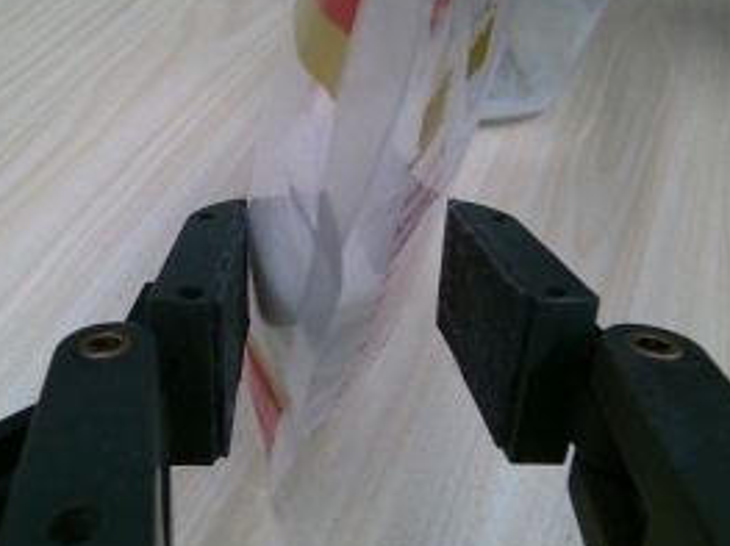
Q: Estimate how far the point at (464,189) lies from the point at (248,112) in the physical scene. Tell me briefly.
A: About 0.093m apart.
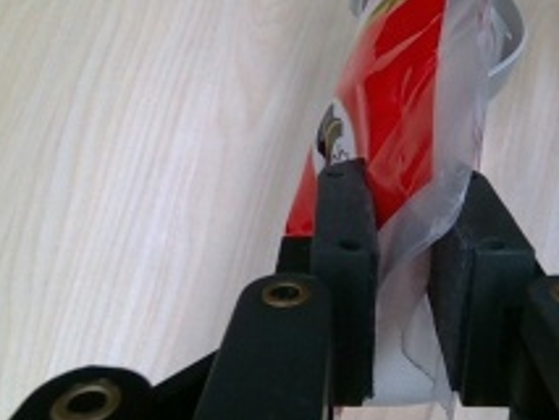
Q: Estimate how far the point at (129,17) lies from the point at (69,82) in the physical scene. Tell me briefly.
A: About 0.062m apart.
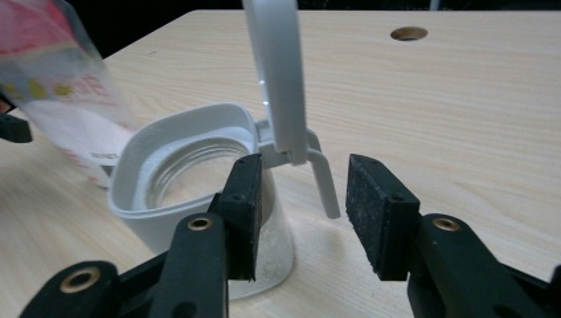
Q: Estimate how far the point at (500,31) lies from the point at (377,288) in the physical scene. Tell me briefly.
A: About 0.379m apart.
